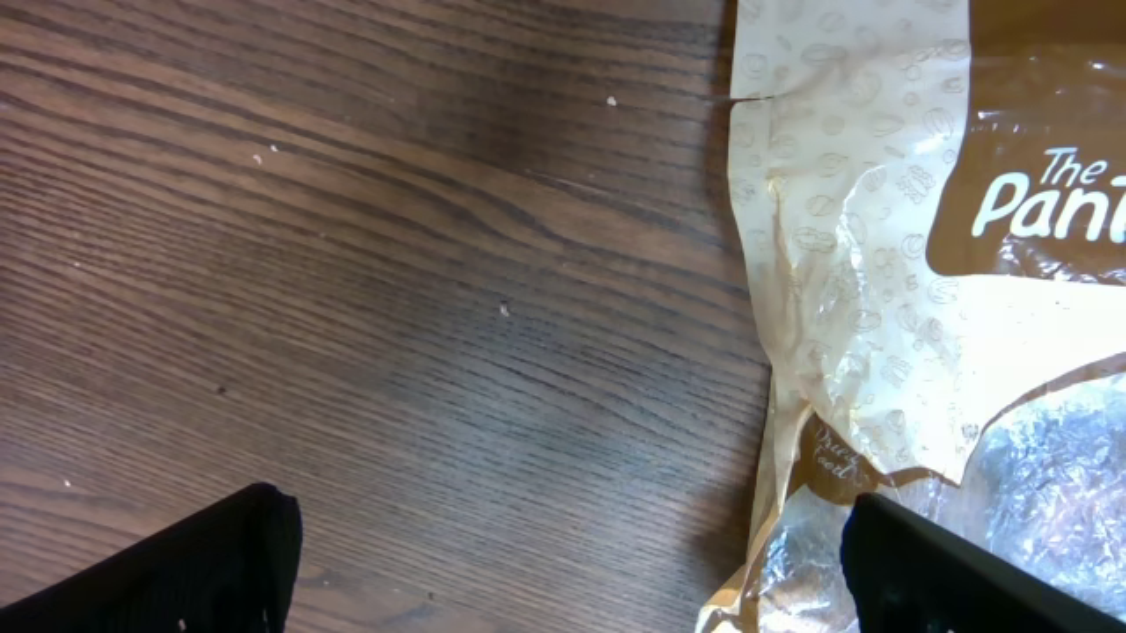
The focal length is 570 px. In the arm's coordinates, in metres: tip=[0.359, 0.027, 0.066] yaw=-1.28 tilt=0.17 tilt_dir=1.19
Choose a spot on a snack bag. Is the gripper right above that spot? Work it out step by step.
Snack bag: pixel (928, 132)
Spot straight below the gripper: (597, 348)
Error right in the image ≈ 0.064 m
Error up in the image ≈ 0.061 m
Image right, in the arm's axes = (cos(yaw), sin(yaw)) = (cos(-1.28), sin(-1.28)) = (0.287, -0.958)
Image up, in the arm's axes = (-sin(yaw), cos(yaw)) = (0.958, 0.287)
Move = error right * image right + error up * image up = 0.064 * (0.287, -0.958) + 0.061 * (0.958, 0.287) = (0.077, -0.044) m
Target = tip + move = (0.359, 0.027) + (0.077, -0.044) = (0.436, -0.017) m
Distance to move = sqrt(0.077^2 + (-0.044)^2) = 0.089 m
Lined up (within 0.02 m)? 0.089 >= 0.02, so no
